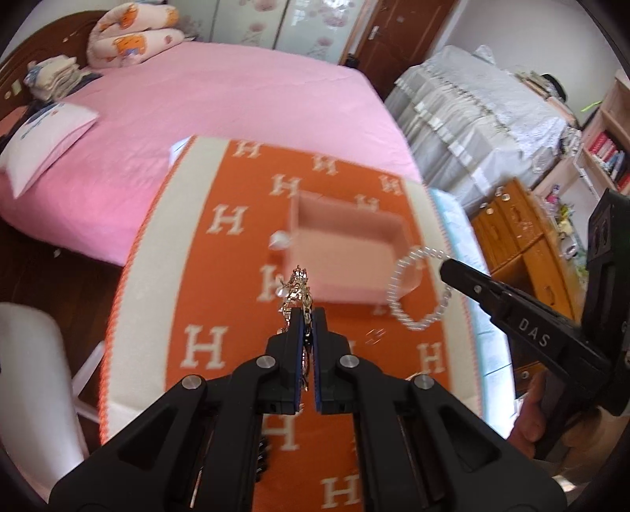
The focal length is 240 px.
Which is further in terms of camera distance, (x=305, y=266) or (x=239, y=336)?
(x=305, y=266)

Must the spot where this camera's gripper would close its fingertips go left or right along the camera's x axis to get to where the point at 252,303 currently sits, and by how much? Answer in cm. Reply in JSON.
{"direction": "left", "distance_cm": 7.1}

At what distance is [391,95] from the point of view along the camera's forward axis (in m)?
2.219

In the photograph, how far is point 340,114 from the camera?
1.003 metres

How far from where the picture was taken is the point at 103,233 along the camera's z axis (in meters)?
0.507

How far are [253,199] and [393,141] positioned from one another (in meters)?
0.901

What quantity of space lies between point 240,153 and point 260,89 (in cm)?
77.0

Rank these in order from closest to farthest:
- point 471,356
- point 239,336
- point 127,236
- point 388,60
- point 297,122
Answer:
point 239,336, point 471,356, point 127,236, point 297,122, point 388,60

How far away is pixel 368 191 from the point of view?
1.595 feet

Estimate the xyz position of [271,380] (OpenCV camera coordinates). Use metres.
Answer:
(-0.013, 0.044, 0.073)

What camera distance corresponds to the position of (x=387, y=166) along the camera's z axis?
857mm

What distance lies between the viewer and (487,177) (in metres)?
1.129

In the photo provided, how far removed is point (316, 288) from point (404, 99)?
2.471 m

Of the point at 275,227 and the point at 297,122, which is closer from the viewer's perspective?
the point at 275,227

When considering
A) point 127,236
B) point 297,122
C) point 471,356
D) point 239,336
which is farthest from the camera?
point 297,122

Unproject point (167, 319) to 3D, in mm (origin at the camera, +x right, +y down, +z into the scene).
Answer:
(-169, 84, 247)

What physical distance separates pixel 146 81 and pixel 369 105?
1.252 m

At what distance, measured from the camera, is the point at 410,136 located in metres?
1.768

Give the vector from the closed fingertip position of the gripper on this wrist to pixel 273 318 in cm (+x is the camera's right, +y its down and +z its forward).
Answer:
(-4.3, 5.1, 16.0)

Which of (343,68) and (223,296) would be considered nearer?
(223,296)

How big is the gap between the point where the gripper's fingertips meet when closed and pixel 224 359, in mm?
175

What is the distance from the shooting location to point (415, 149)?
1.701 meters

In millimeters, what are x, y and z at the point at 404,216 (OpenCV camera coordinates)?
(201, -68, 480)

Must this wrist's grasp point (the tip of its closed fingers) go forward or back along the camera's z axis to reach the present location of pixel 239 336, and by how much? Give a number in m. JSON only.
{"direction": "forward", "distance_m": 0.135}

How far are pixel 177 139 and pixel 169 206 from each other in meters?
0.450

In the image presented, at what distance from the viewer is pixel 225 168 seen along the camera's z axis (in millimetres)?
407

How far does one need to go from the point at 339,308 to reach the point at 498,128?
154.1 cm
